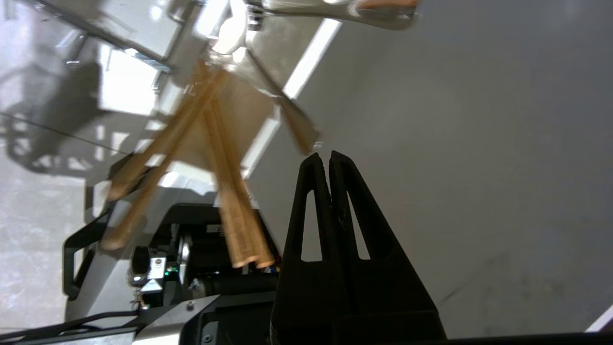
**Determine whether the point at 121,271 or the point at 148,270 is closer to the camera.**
the point at 148,270

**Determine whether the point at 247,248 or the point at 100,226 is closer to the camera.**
the point at 247,248

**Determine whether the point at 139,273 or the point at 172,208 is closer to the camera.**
the point at 139,273

